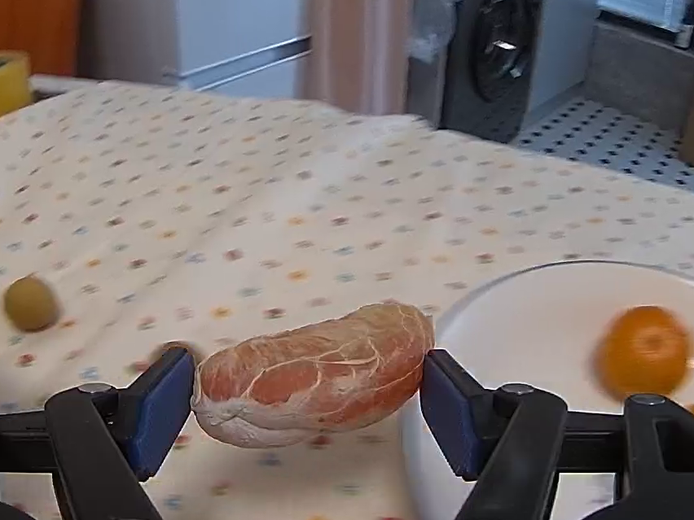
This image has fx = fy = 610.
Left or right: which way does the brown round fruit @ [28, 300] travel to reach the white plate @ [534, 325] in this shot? Right
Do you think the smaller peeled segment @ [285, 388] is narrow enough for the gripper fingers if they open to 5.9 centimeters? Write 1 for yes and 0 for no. 1
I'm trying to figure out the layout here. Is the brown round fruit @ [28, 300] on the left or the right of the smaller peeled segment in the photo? Left
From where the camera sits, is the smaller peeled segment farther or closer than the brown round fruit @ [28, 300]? Closer
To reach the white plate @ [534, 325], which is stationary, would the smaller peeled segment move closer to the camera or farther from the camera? Farther
